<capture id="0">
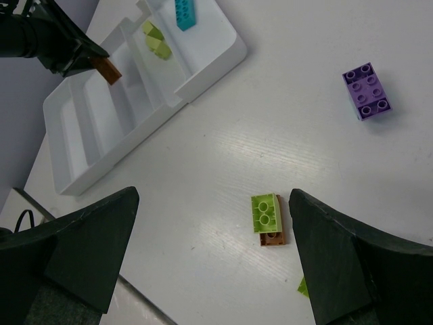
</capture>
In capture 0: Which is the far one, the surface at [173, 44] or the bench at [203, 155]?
The surface at [173, 44]
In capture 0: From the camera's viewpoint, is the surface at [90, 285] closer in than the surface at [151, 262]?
Yes
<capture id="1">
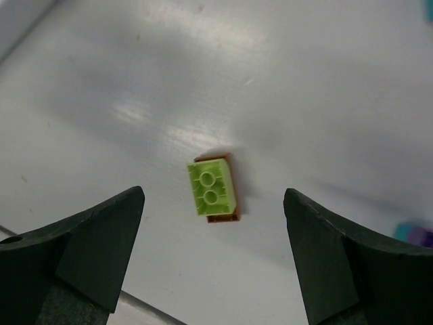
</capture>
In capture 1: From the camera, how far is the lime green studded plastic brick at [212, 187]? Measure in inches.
8.9 inches
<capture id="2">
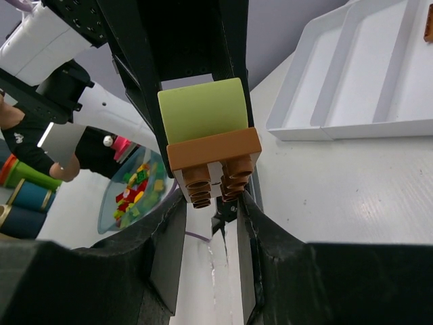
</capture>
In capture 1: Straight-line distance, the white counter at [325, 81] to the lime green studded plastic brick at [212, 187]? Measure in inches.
4.9 inches
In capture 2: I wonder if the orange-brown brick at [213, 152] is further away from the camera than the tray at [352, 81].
No
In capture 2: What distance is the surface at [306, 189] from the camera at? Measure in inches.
17.0 inches
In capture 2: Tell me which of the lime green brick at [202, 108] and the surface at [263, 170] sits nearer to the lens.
The lime green brick at [202, 108]
